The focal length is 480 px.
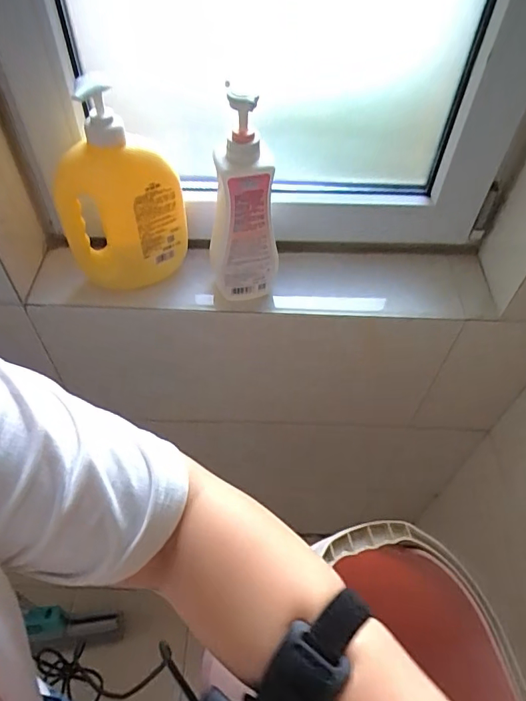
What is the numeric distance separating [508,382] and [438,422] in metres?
0.157

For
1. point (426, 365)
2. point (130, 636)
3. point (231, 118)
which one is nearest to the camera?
point (231, 118)

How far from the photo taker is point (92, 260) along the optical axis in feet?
2.169

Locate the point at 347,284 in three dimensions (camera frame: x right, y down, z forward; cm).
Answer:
(13.8, -10.7, 78.5)

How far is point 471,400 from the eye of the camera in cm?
83.6

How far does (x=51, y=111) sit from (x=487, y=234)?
59.9cm

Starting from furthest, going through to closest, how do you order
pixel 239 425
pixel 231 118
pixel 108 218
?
pixel 239 425
pixel 108 218
pixel 231 118

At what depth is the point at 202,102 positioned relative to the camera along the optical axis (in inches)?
20.72

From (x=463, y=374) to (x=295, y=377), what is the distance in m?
0.269

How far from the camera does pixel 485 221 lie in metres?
0.684

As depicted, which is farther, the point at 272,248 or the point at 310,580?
the point at 272,248

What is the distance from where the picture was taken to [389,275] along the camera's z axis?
2.524ft

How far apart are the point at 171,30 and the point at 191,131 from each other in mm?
166

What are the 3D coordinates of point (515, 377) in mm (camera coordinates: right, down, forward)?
(401, 43, 769)

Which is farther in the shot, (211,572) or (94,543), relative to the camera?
(211,572)

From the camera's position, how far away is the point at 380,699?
233 millimetres

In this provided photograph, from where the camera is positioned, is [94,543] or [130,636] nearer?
[94,543]

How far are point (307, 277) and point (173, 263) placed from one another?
22.3cm

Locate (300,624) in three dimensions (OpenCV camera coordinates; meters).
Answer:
(0.020, 0.146, 0.257)

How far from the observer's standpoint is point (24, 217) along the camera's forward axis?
0.664 metres

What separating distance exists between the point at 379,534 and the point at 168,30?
0.502 m

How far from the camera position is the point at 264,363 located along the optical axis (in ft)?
2.520

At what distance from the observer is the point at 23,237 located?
0.678 meters
